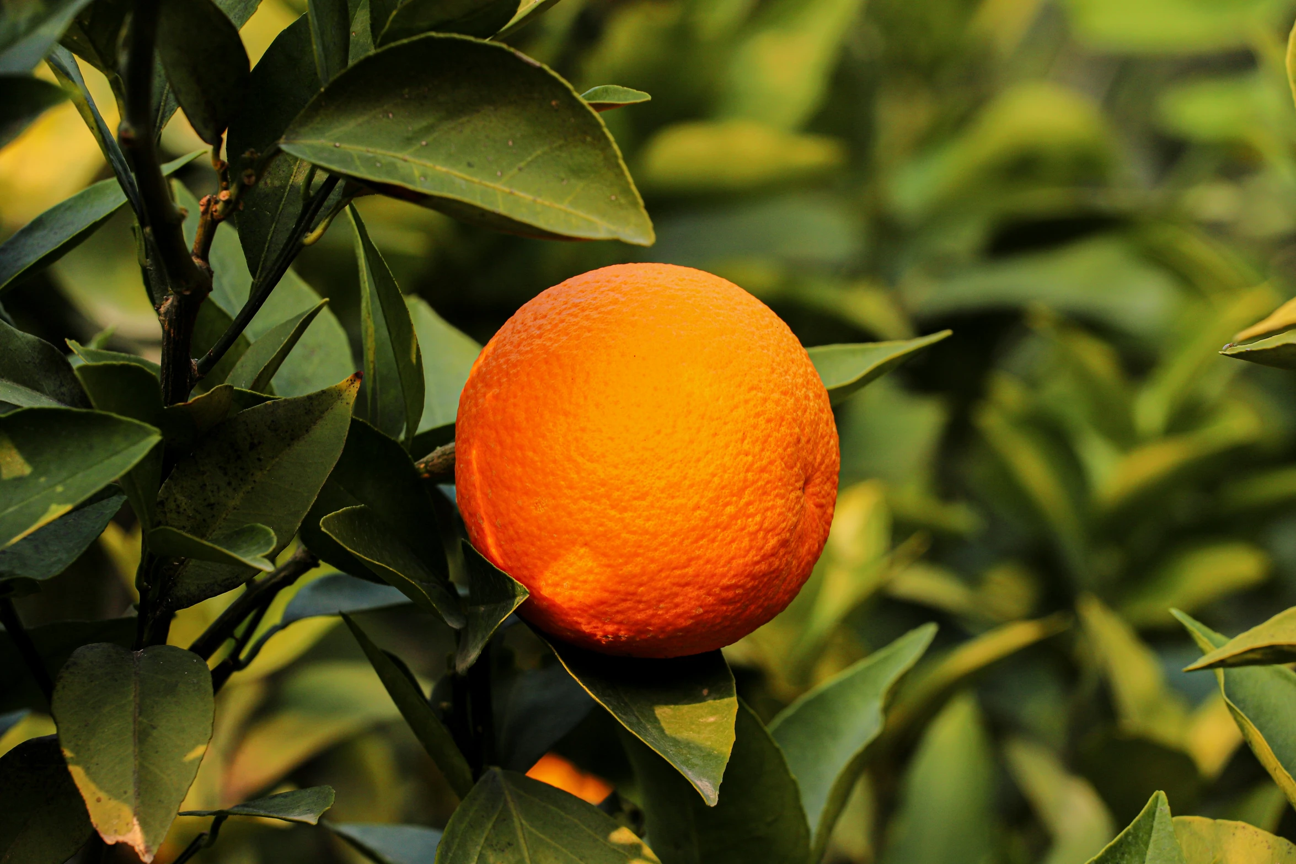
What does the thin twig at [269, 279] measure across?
Around 0.3 centimeters.
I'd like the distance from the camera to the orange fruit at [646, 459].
Around 29.4 centimeters.
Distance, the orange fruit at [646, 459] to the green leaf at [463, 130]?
Around 7.1 centimeters.
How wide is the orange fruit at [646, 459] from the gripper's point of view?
Around 7.4 centimeters.
